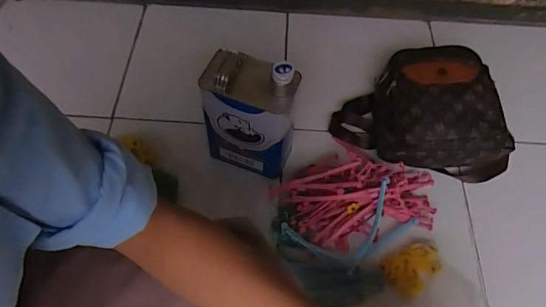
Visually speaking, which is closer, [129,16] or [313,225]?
[313,225]

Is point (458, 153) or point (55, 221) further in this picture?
point (458, 153)

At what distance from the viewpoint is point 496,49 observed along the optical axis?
1.128m

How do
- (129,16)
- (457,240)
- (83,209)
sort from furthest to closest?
1. (129,16)
2. (457,240)
3. (83,209)

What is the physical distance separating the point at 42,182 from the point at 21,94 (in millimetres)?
54

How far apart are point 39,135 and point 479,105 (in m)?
0.787

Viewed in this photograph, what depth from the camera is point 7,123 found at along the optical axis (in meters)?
0.228

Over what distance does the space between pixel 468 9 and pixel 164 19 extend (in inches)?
31.85

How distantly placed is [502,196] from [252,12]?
0.744m

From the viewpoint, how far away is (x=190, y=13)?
113.9 cm

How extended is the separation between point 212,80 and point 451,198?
0.544 meters

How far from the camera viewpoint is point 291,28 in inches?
45.45

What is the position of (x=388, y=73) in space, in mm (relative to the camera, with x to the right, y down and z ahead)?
(253, -176, 929)

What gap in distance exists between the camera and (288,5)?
3.659 ft

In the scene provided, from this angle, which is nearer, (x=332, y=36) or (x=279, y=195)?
(x=279, y=195)

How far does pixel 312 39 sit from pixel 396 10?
0.763 feet

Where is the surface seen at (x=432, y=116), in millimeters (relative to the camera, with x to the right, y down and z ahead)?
(313, -72, 830)

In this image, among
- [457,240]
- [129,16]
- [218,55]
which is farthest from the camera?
[129,16]

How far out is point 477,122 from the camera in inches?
32.01

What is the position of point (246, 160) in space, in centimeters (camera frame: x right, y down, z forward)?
(-5.4, 1.4, 87.4)

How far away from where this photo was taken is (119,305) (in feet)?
1.363

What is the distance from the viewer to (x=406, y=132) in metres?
0.852

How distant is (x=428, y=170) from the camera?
906 millimetres
